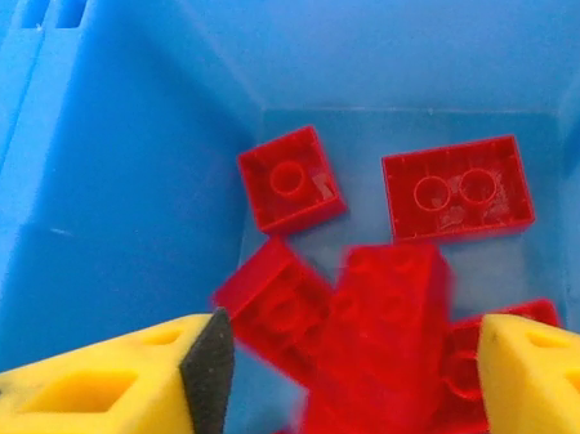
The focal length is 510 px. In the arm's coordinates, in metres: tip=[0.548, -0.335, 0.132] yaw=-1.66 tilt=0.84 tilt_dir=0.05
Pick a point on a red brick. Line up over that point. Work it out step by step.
Red brick: at (378, 339)
Spot straight below the gripper: (386, 348)
Error right in the image ≈ -0.002 m
Error up in the image ≈ 0.003 m
Image right, in the arm's axes = (cos(yaw), sin(yaw)) = (cos(-1.66), sin(-1.66)) = (-0.089, -0.996)
Image up, in the arm's axes = (-sin(yaw), cos(yaw)) = (0.996, -0.089)
Move = error right × image right + error up × image up = -0.002 × (-0.089, -0.996) + 0.003 × (0.996, -0.089) = (0.003, 0.002) m
Goal = tip + move = (0.548, -0.335) + (0.003, 0.002) = (0.551, -0.333) m
Length of the move = √(0.003² + 0.002²) = 0.004 m
Lined up before the move (within 0.02 m)? 0.004 < 0.02, so yes
